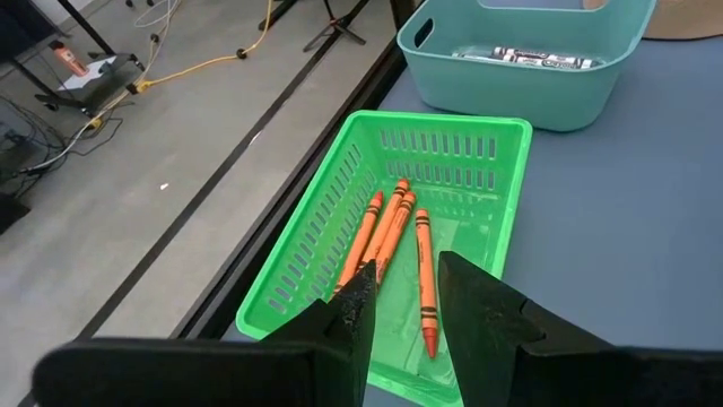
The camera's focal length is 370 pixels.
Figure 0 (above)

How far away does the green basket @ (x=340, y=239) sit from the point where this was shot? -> Roughly 23.6 centimetres from the viewpoint.
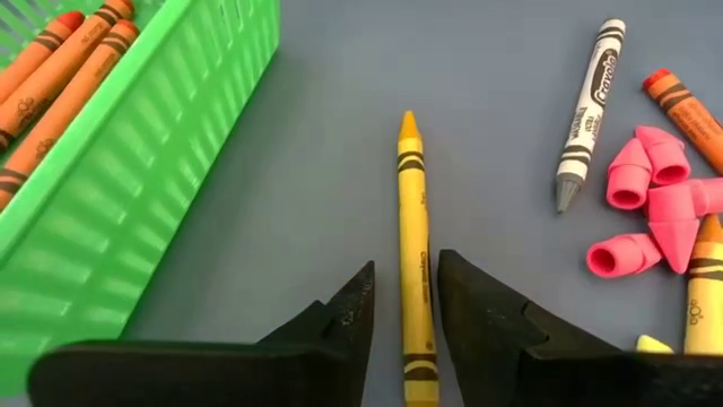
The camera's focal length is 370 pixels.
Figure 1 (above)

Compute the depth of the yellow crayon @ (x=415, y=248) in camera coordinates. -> I'd say 10.7 centimetres.
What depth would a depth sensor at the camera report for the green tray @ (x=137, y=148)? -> It's 7.7 centimetres away.
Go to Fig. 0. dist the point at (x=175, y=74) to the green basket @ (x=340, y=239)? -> It's about 269.4 centimetres.
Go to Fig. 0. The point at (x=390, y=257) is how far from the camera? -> Roughly 23.0 centimetres from the viewpoint.
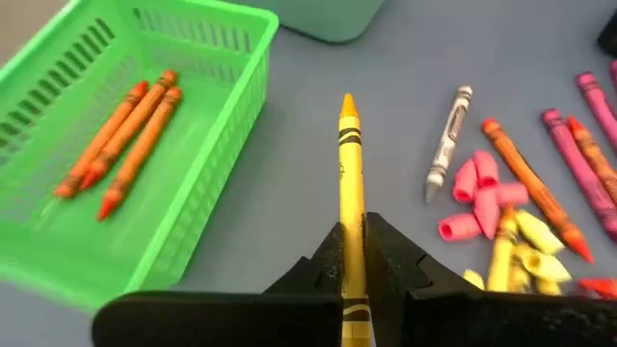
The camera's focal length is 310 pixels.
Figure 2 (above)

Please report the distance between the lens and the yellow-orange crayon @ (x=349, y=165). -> The depth is 11.5 centimetres.
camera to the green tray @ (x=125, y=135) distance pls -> Depth: 18.6 centimetres.
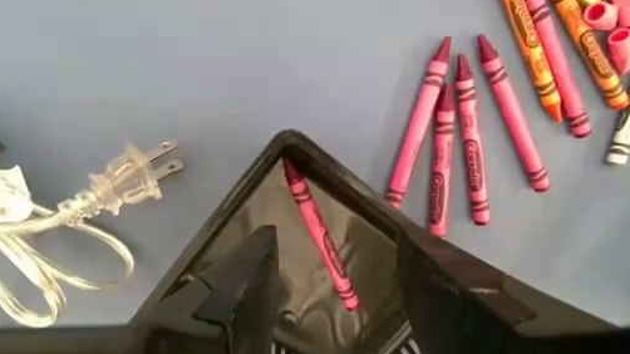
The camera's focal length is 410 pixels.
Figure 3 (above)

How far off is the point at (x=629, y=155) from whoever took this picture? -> 23.8 centimetres, roughly.
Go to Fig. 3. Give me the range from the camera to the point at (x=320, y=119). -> 20.0 centimetres, roughly.
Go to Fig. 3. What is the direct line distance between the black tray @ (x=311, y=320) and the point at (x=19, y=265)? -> 14.4 centimetres
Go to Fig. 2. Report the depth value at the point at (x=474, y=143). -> It's roughly 19.4 centimetres from the lens.
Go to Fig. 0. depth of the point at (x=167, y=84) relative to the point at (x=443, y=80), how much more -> The gap is 211.0 centimetres.
